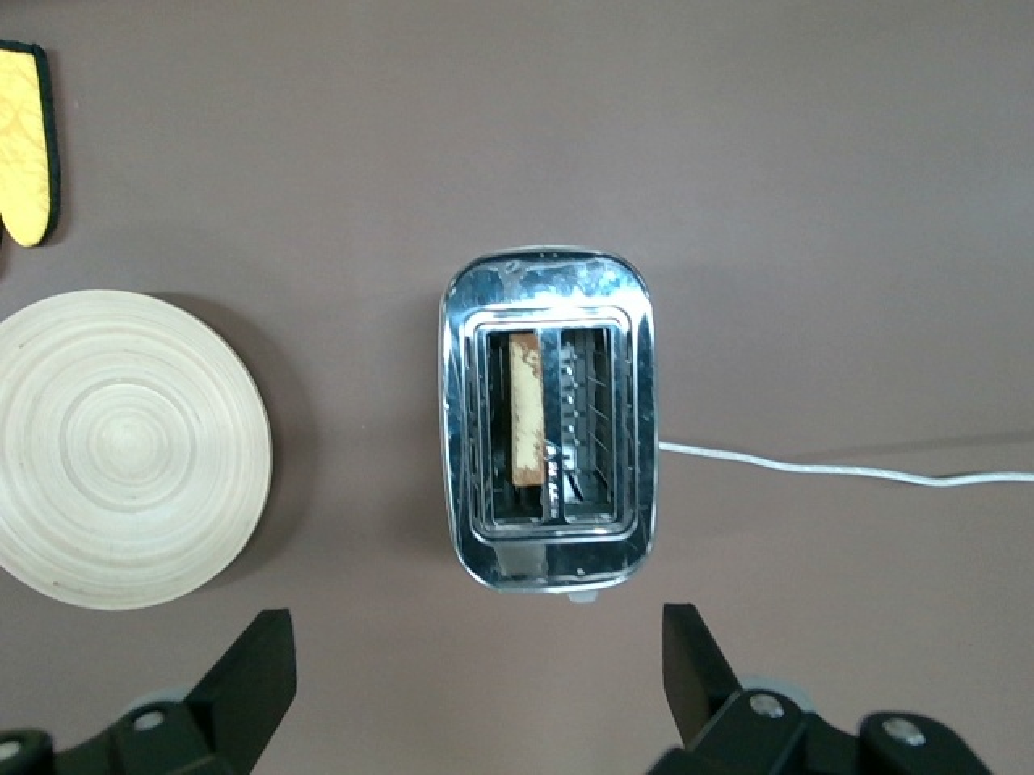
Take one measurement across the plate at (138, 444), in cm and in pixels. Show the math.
Real size ≈ 30.1 cm
Edges: (135, 294), (135, 607)
Apparent size = 607 − 294 = 313 px
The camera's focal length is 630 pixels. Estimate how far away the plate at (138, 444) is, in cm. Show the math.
Depth = focal length × real size ÷ apparent size = 630 × 30.1 ÷ 313 = 60.6 cm
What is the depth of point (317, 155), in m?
0.600
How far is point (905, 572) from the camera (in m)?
0.652
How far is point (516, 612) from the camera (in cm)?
64.6
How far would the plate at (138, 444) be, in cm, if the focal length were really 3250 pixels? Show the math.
Depth = focal length × real size ÷ apparent size = 3250 × 30.1 ÷ 313 = 312.5 cm
